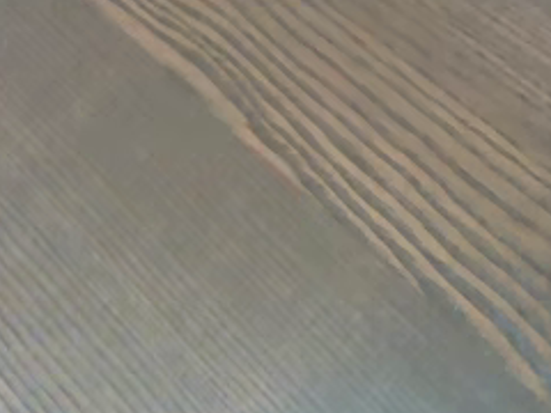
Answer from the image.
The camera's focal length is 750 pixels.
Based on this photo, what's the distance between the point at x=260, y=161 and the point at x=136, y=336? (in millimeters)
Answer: ~100 mm
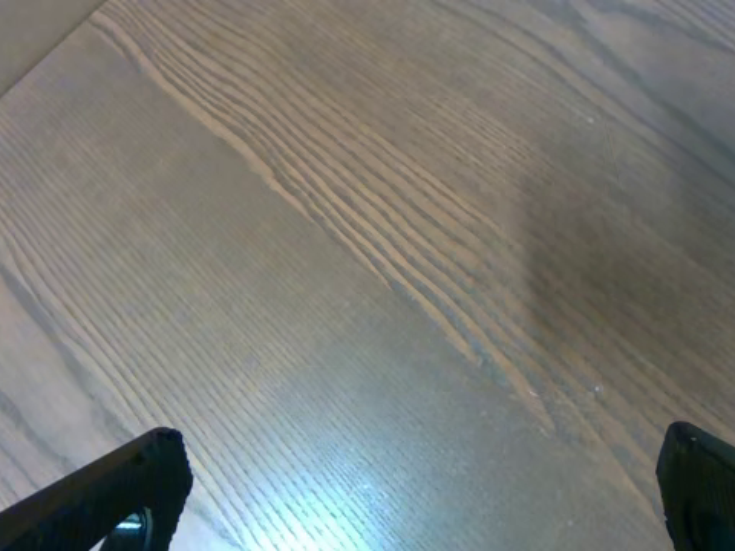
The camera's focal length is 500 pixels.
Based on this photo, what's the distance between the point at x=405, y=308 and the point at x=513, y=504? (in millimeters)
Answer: ~136 mm
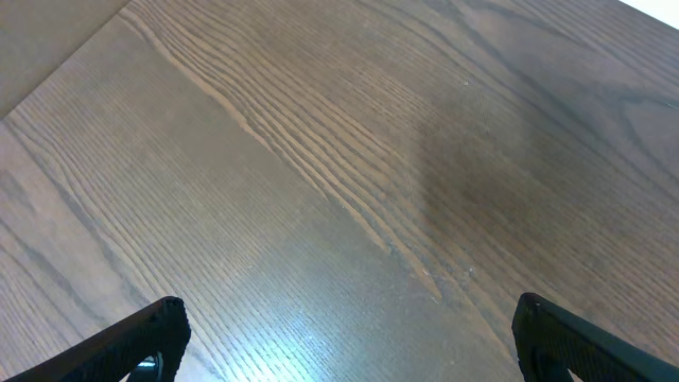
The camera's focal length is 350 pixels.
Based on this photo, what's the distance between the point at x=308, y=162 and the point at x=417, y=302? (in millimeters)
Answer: ~168 mm
